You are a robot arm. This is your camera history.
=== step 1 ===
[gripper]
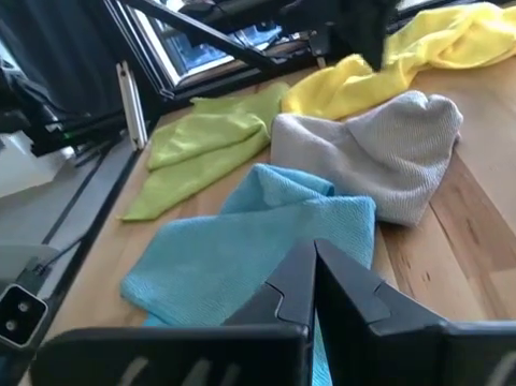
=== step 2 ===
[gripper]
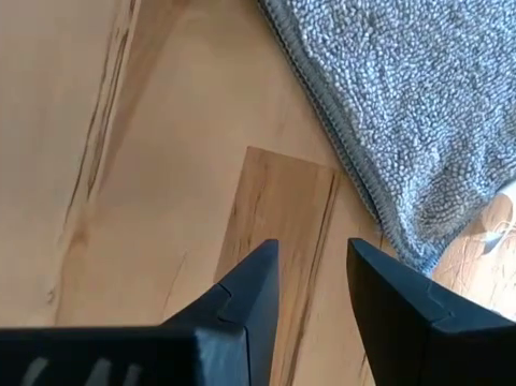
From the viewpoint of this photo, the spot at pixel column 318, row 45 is 4.9 inches away.
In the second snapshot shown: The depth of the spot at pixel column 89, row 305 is 4.8 inches.
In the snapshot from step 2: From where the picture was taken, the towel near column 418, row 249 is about 5.7 inches away.
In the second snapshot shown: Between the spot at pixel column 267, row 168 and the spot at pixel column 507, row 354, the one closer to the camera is the spot at pixel column 507, row 354.
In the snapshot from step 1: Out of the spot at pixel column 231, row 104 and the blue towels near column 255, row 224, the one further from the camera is the spot at pixel column 231, row 104.
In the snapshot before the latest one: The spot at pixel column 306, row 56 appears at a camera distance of 23.0 inches.
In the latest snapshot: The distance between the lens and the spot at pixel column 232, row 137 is 4.9 inches.
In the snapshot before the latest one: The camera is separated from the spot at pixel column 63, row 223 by 87.1 inches.
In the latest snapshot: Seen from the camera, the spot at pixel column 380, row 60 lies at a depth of 5.2 inches.
